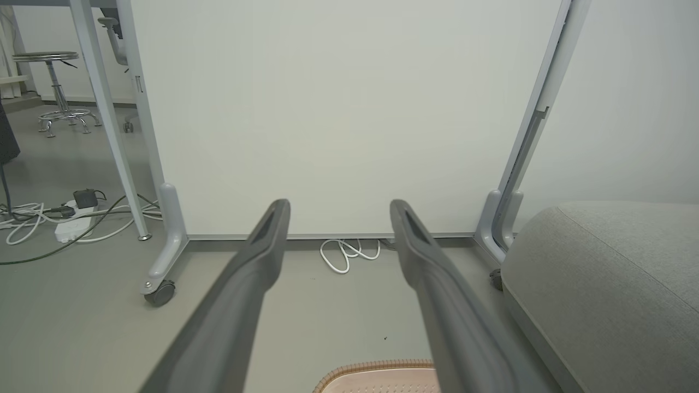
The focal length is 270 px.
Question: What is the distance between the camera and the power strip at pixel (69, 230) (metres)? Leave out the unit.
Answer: 0.834

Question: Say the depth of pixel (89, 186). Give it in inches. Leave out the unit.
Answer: 44.8

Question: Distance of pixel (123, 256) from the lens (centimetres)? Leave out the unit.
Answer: 77.5

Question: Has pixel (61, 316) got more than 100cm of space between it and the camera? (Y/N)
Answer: N

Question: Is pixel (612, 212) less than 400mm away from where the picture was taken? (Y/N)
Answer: N

